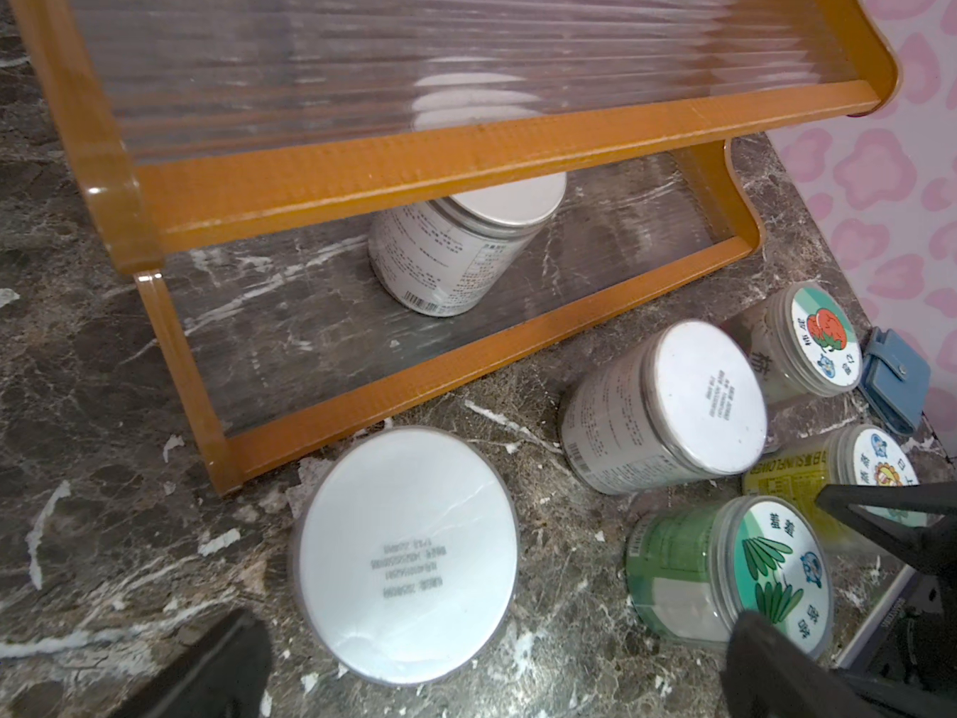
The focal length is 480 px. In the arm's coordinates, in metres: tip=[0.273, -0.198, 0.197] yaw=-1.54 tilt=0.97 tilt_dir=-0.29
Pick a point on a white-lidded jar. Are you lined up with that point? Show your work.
White-lidded jar: pixel (662, 420)
Going straight down, the gripper lands at: (394, 618)
Offset right in the image ≈ 0.137 m
Offset up in the image ≈ 0.086 m
Image right, in the arm's axes = (cos(yaw), sin(yaw)) = (cos(-1.54), sin(-1.54)) = (0.031, -1.000)
Image up, in the arm's axes = (-sin(yaw), cos(yaw)) = (1.000, 0.031)
Move = offset right × image right + offset up × image up = 0.137 × (0.031, -1.000) + 0.086 × (1.000, 0.031) = (0.090, -0.134) m
Target = tip + move = (0.273, -0.198) + (0.090, -0.134) = (0.363, -0.332) m
Distance to move = √(0.090² + (-0.134)²) = 0.161 m
Lined up (within 0.02 m)? 0.161 ≥ 0.02, so no
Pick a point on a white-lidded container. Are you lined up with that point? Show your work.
White-lidded container: pixel (406, 532)
Going straight down, the gripper lands at: (394, 618)
Offset right in the image ≈ 0.003 m
Offset up in the image ≈ 0.027 m
Image right, in the arm's axes = (cos(yaw), sin(yaw)) = (cos(-1.54), sin(-1.54)) = (0.031, -1.000)
Image up, in the arm's axes = (-sin(yaw), cos(yaw)) = (1.000, 0.031)
Move = offset right × image right + offset up × image up = 0.003 × (0.031, -1.000) + 0.027 × (1.000, 0.031) = (0.027, -0.002) m
Target = tip + move = (0.273, -0.198) + (0.027, -0.002) = (0.300, -0.200) m
Distance to move = √(0.027² + (-0.002)²) = 0.027 m
Lined up (within 0.02 m)? 0.027 ≥ 0.02, so no
